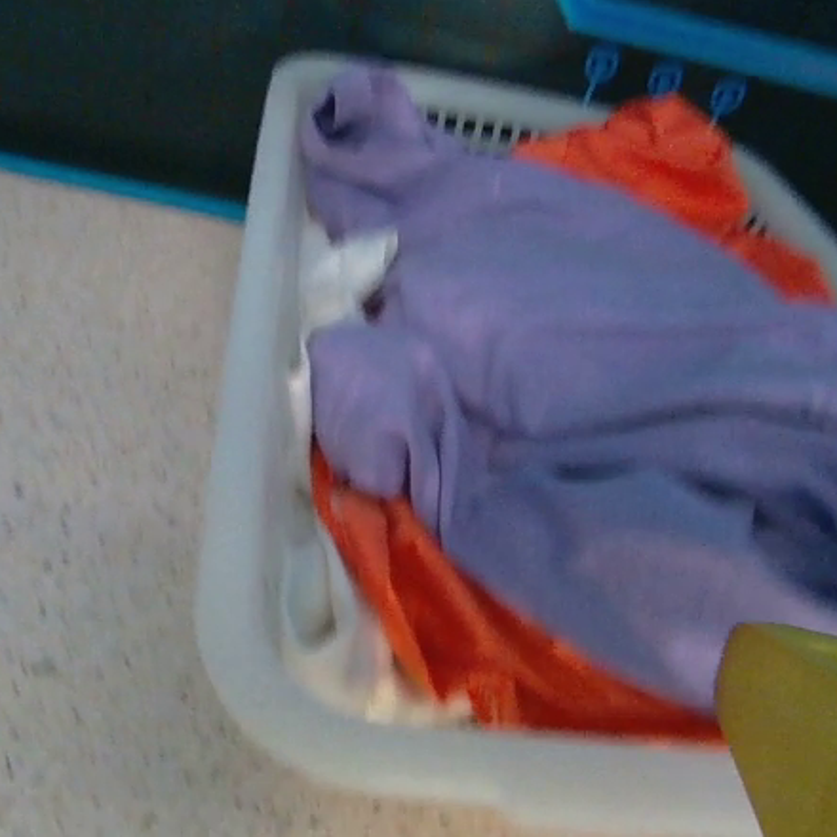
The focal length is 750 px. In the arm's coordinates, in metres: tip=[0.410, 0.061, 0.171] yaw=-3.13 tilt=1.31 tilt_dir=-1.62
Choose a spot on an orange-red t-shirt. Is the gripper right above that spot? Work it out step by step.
Orange-red t-shirt: at (666, 162)
Where the gripper would land: below the picture
Error right in the picture: about 0.170 m
Error up in the picture: about 0.297 m
Picture right, in the arm's axes = (cos(yaw), sin(yaw)) = (cos(-3.13), sin(-3.13)) = (-1.000, -0.012)
Picture up, in the arm's axes = (-sin(yaw), cos(yaw)) = (0.012, -1.000)
Move = error right * picture right + error up * picture up = 0.170 * (-1.000, -0.012) + 0.297 * (0.012, -1.000) = (-0.166, -0.299) m
New position = tip + move = (0.410, 0.061) + (-0.166, -0.299) = (0.244, -0.238) m
Length of the move = sqrt((-0.166)^2 + (-0.299)^2) = 0.342 m
Lined up (within 0.02 m)? 0.342 >= 0.02, so no
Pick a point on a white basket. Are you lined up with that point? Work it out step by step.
White basket: at (234, 495)
Where the gripper would land: below the picture
Error right in the picture: about -0.016 m
Error up in the picture: about 0.068 m
Picture right, in the arm's axes = (cos(yaw), sin(yaw)) = (cos(-3.13), sin(-3.13)) = (-1.000, -0.012)
Picture up, in the arm's axes = (-sin(yaw), cos(yaw)) = (0.012, -1.000)
Move = error right * picture right + error up * picture up = -0.016 * (-1.000, -0.012) + 0.068 * (0.012, -1.000) = (0.017, -0.068) m
New position = tip + move = (0.410, 0.061) + (0.017, -0.068) = (0.427, -0.007) m
Length of the move = sqrt(0.017^2 + (-0.068)^2) = 0.070 m
Lined up (within 0.02 m)? 0.070 >= 0.02, so no
